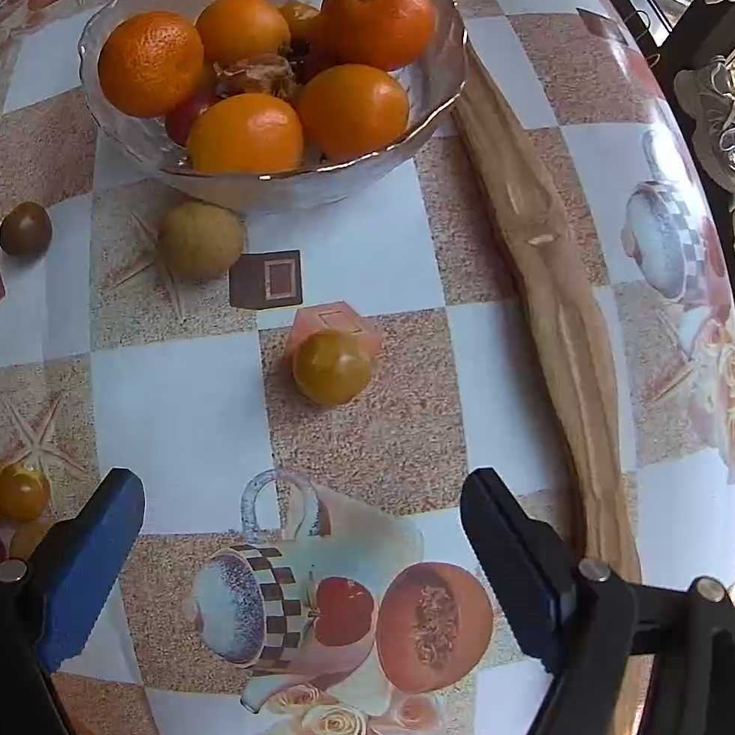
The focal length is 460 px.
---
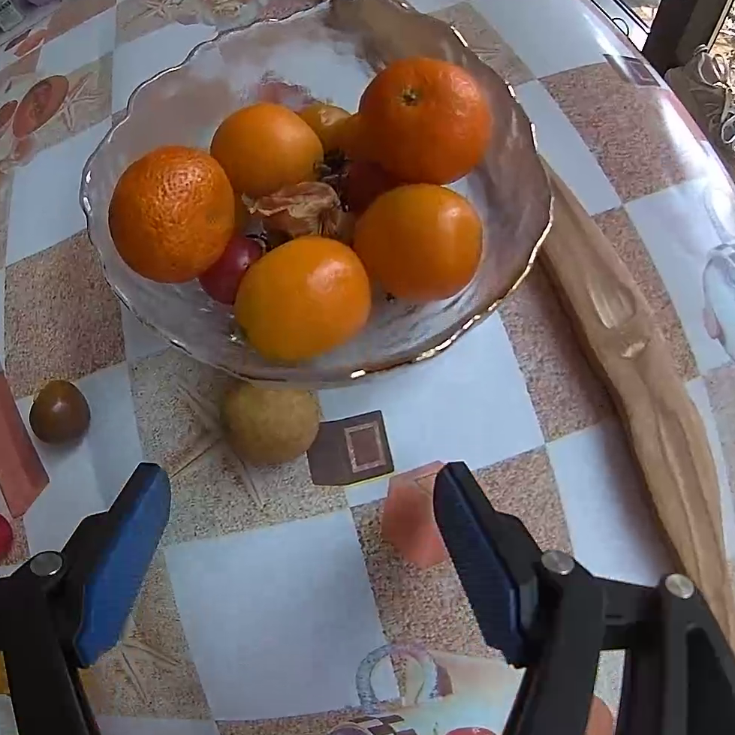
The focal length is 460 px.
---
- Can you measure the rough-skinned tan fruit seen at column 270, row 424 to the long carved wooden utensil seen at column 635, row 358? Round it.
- 0.11 m.
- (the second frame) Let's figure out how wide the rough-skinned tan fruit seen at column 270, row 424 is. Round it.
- 0.03 m.
